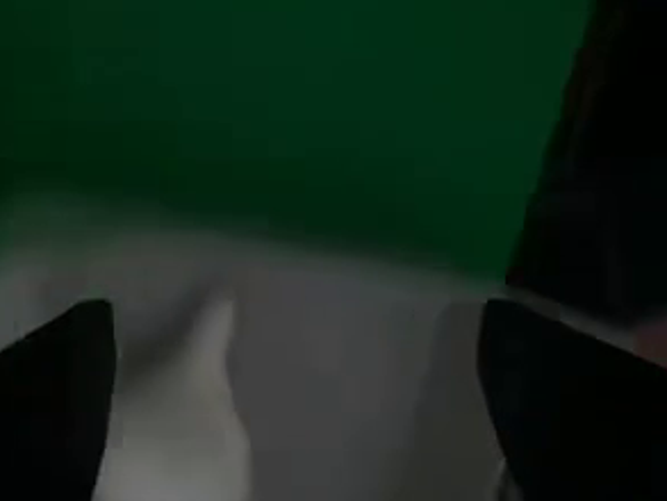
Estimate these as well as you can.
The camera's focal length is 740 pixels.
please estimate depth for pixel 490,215 I'd estimate 322 millimetres.
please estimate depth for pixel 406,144 I'd estimate 289 millimetres.
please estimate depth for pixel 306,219 I'd estimate 277 millimetres.
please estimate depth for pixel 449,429 I'd estimate 318 millimetres.
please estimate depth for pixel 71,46 I'd estimate 215 millimetres.
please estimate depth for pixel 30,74 I'd estimate 212 millimetres.
